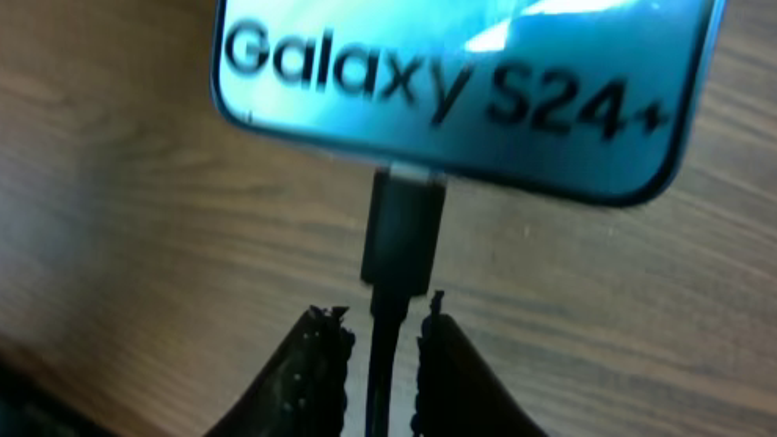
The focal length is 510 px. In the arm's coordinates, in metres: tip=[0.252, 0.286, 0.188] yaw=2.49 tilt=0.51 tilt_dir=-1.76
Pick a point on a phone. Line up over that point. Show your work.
Phone: pixel (468, 13)
Where the gripper would land: (476, 221)
Offset right in the image ≈ 0.017 m
Offset up in the image ≈ 0.054 m
Image right, in the arm's axes = (cos(yaw), sin(yaw)) = (cos(2.49), sin(2.49)) = (-0.795, 0.606)
Image up, in the arm's axes = (-sin(yaw), cos(yaw)) = (-0.606, -0.795)
Move = offset right × image right + offset up × image up = 0.017 × (-0.795, 0.606) + 0.054 × (-0.606, -0.795) = (-0.046, -0.033) m
Target = tip + move = (0.252, 0.286) + (-0.046, -0.033) = (0.206, 0.253) m
Distance to move = √((-0.046)² + (-0.033)²) = 0.057 m
Lined up before moving (within 0.02 m)? 0.057 ≥ 0.02, so no
